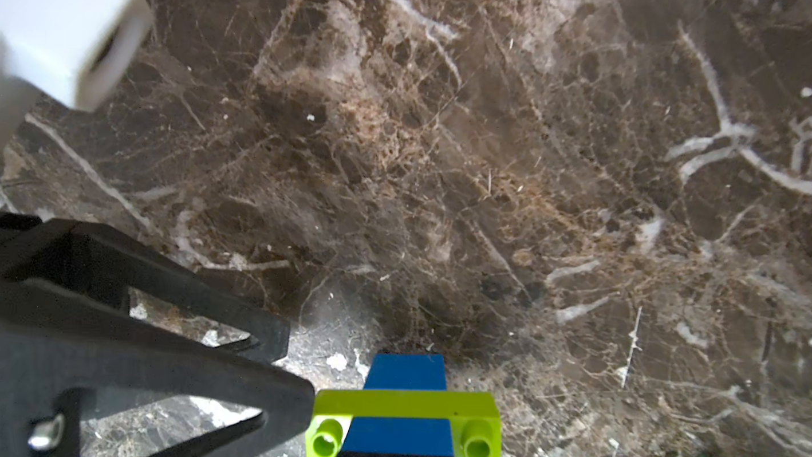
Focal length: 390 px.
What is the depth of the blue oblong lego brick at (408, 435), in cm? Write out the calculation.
Actual span ≈ 3.1 cm
Edge pixels: (347, 433), (452, 438)
Span in pixels = sqrt((452 - 347)^2 + (438 - 433)^2) = 105 px
Distance from the camera = focal length * actual span / span in pixels = 390 * 3.1 / 105 = 11.5 cm
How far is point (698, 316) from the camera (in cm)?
16.9
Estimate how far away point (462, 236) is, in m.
0.173
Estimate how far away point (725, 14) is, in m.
0.154
